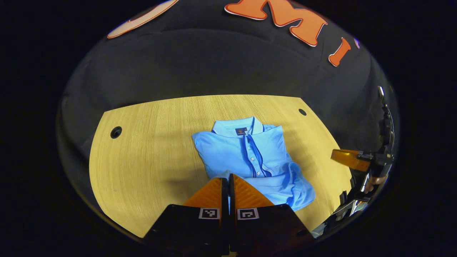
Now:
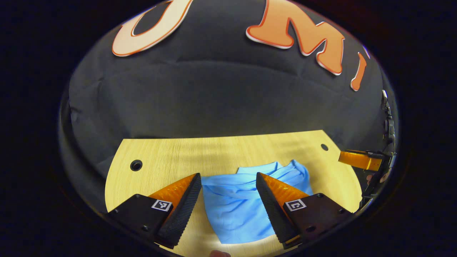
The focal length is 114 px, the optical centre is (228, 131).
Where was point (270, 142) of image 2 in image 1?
[247, 102]
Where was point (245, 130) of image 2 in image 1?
[221, 89]
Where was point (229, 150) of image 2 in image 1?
[206, 106]
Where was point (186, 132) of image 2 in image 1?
[164, 92]
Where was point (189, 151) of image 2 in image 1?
[167, 110]
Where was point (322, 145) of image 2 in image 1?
[299, 109]
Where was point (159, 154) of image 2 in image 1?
[138, 117]
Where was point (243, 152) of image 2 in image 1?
[219, 109]
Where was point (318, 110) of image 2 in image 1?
[294, 75]
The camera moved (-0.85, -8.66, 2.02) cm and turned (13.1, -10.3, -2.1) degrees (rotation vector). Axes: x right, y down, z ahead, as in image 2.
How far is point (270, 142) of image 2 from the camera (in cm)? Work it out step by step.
Same point in image 1: (247, 102)
Lens distortion: too large to triangulate
Estimated depth ~ 47.4 cm
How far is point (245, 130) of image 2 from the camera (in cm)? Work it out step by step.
Same point in image 1: (221, 89)
Lens distortion: too large to triangulate
Estimated depth ~ 45.0 cm
